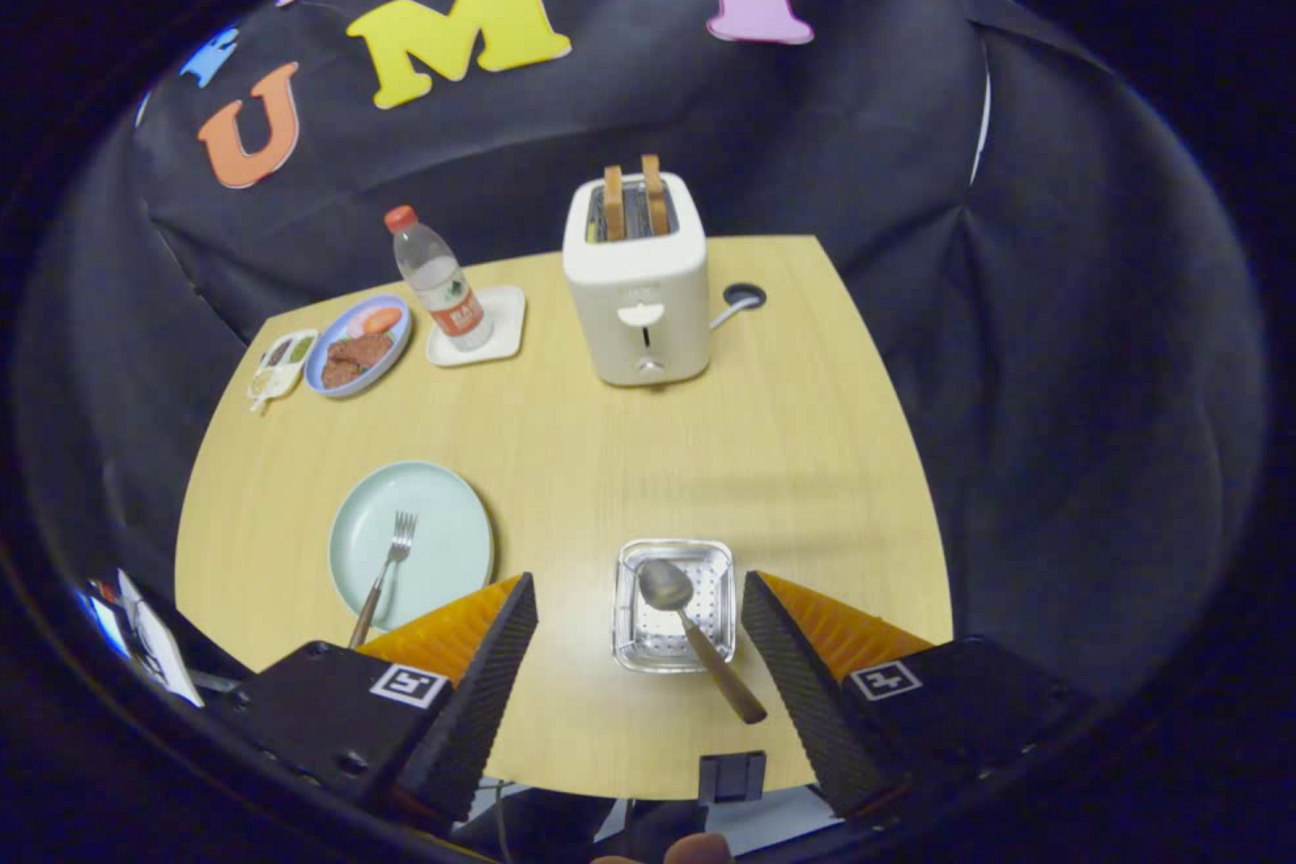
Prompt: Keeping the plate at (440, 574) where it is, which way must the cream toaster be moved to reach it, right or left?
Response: left

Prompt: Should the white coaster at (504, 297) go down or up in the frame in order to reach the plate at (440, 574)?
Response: down

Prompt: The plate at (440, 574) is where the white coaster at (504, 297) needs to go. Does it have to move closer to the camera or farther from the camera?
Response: closer

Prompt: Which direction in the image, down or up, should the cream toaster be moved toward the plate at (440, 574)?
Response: down

